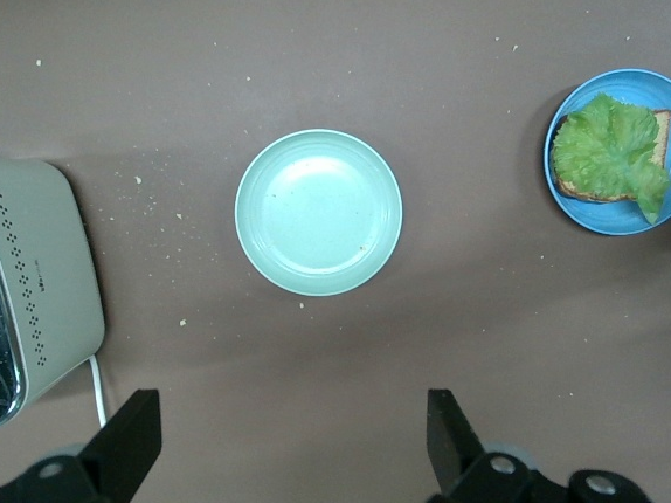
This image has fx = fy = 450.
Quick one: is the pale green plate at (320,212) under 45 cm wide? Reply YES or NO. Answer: YES
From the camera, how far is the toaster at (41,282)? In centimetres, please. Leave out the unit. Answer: 43.8
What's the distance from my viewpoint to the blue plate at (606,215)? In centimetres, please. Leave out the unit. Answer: 56.2
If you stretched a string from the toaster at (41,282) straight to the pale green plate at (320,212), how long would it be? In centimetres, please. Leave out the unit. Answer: 30.5
